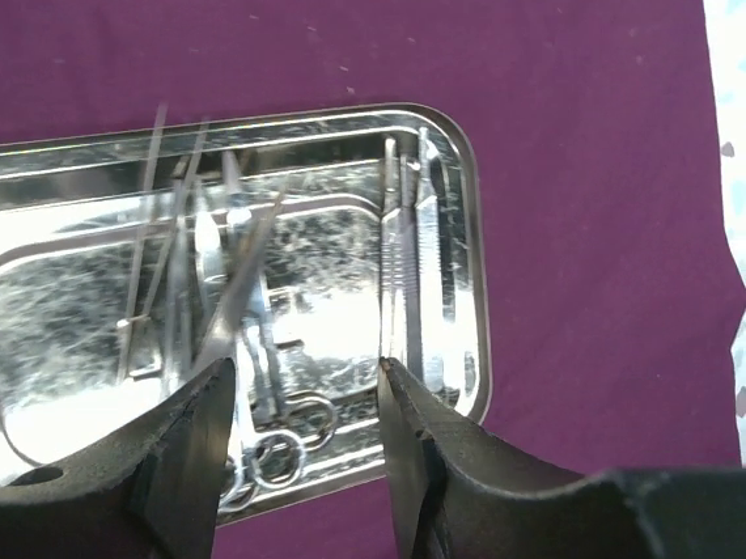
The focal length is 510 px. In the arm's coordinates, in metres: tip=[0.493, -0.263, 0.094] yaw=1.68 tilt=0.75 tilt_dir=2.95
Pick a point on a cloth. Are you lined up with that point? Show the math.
Cloth: at (569, 68)
Where the gripper would land if lowered straight down: (267, 313)
Error right in the picture ~ 0.147 m
Error up in the picture ~ 0.114 m
Picture right, in the arm's axes = (cos(yaw), sin(yaw)) = (cos(1.68), sin(1.68)) = (-0.109, 0.994)
Picture up, in the arm's axes = (-sin(yaw), cos(yaw)) = (-0.994, -0.109)
Move = error right * picture right + error up * picture up = 0.147 * (-0.109, 0.994) + 0.114 * (-0.994, -0.109) = (-0.129, 0.134) m
Goal = tip + move = (0.493, -0.263) + (-0.129, 0.134) = (0.364, -0.129) m
Length of the move = sqrt((-0.129)**2 + 0.134**2) = 0.186 m
Lined up (within 0.02 m)? 0.186 >= 0.02, so no
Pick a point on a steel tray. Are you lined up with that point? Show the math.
Steel tray: at (22, 228)
Where the gripper would land if lowered straight down: (267, 313)
Error right in the picture ~ -0.091 m
Error up in the picture ~ 0.036 m
Picture right, in the arm's axes = (cos(yaw), sin(yaw)) = (cos(1.68), sin(1.68)) = (-0.109, 0.994)
Picture up, in the arm's axes = (-sin(yaw), cos(yaw)) = (-0.994, -0.109)
Move = error right * picture right + error up * picture up = -0.091 * (-0.109, 0.994) + 0.036 * (-0.994, -0.109) = (-0.026, -0.094) m
Goal = tip + move = (0.493, -0.263) + (-0.026, -0.094) = (0.467, -0.357) m
Length of the move = sqrt((-0.026)**2 + (-0.094)**2) = 0.098 m
Lined up (within 0.02 m)? 0.098 >= 0.02, so no
